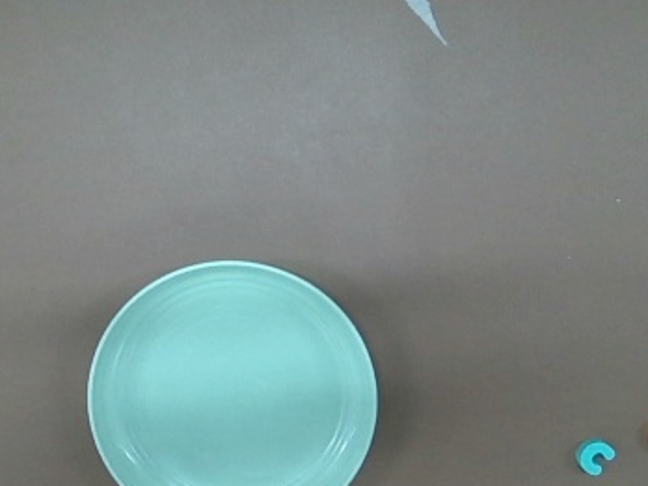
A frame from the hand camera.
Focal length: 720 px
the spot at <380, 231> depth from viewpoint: 19.9 inches
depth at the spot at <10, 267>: 19.2 inches
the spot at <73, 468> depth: 19.7 inches
